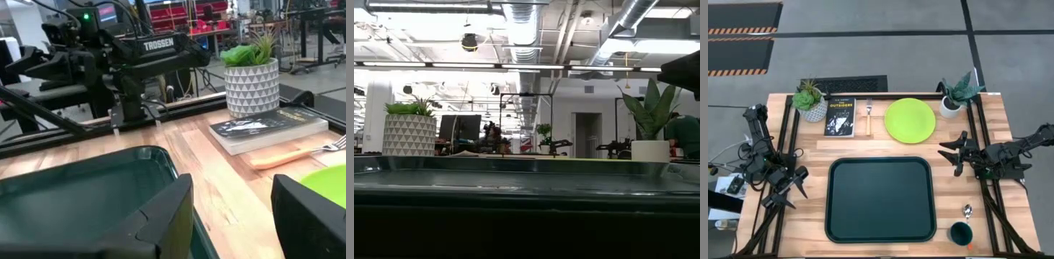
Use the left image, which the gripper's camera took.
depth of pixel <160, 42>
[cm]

73.8 centimetres.

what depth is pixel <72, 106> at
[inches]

43.1 inches.

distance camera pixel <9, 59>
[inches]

67.9 inches.

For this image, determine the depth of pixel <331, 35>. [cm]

423.9 centimetres.

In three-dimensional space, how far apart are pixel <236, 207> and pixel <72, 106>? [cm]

86.9 centimetres.

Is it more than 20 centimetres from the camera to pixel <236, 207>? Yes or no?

Yes.

